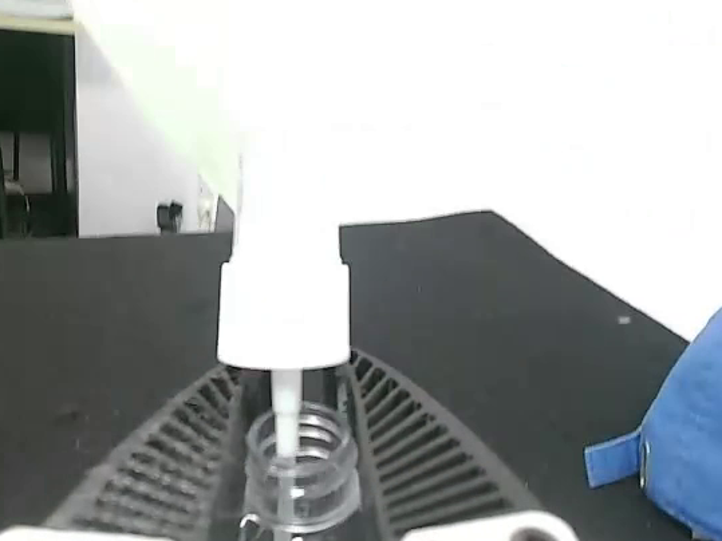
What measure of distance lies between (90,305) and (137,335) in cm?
3.8

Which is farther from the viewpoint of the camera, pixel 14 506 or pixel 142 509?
pixel 14 506

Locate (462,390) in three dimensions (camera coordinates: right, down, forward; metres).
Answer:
(0.054, 0.063, 0.325)

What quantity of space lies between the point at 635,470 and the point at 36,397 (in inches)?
10.92

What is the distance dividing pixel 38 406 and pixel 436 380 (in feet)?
0.632

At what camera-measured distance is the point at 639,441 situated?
29.5cm

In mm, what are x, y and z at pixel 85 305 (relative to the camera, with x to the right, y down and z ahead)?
(-150, 19, 326)

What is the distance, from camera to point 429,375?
0.331 m

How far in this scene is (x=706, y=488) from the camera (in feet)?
0.884

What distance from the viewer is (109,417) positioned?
0.263 meters

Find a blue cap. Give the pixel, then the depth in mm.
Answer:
[709,434], 272 mm

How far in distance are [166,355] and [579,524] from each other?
203 mm

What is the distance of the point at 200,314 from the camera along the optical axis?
0.332 m

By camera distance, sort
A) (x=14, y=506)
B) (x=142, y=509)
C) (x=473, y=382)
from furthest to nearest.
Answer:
1. (x=473, y=382)
2. (x=14, y=506)
3. (x=142, y=509)

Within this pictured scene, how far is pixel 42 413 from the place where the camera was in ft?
0.855

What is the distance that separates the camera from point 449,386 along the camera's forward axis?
0.327 meters

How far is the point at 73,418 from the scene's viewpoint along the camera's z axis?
0.853 ft

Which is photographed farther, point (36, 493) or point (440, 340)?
point (440, 340)
